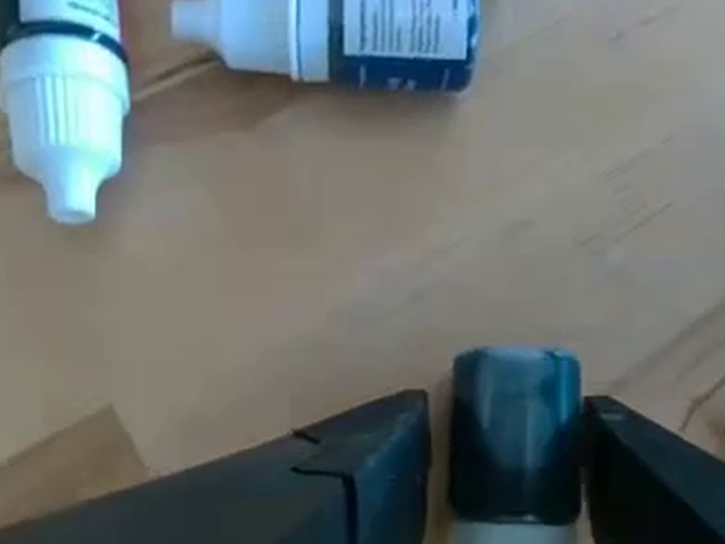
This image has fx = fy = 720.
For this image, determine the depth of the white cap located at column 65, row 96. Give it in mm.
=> 100mm
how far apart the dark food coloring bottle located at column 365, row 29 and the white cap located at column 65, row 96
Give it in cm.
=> 4.4cm
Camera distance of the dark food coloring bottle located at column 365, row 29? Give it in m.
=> 0.110m
